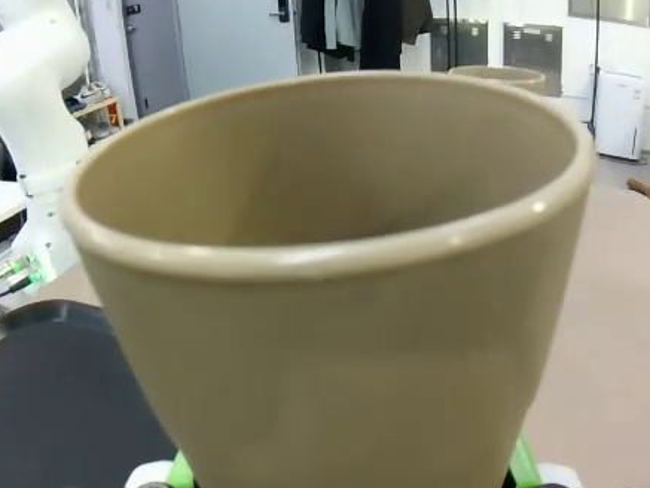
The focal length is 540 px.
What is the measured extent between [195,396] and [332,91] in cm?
7.0

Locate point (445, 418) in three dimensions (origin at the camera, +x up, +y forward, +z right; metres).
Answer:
(-0.022, 0.063, 0.015)

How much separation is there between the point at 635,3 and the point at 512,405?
402.0 cm

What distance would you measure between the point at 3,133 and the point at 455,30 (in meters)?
3.545

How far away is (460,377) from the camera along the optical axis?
59 mm

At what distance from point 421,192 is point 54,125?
643 mm

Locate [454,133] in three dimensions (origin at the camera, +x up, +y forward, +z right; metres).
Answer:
(0.021, 0.100, 0.025)

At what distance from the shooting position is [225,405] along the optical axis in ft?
0.201

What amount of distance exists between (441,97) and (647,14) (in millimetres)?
4001

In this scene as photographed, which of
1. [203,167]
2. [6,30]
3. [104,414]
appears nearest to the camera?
[203,167]

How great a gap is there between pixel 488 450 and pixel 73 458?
0.290 metres

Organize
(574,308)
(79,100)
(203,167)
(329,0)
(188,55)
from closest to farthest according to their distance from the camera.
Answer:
(203,167) < (574,308) < (79,100) < (329,0) < (188,55)

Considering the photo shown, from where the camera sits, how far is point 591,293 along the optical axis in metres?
0.403

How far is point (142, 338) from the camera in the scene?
6.1cm

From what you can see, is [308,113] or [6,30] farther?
[6,30]

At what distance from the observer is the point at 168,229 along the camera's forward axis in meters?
0.098

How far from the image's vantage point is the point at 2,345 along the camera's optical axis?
388 mm

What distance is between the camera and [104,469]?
274mm

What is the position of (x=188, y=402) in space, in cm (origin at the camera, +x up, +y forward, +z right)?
(-2.0, 6.4, -1.7)

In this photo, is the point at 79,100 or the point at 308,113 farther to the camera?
the point at 79,100

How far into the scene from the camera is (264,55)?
3821 millimetres

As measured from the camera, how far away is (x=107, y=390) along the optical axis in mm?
337

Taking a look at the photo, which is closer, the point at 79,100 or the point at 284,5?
the point at 79,100
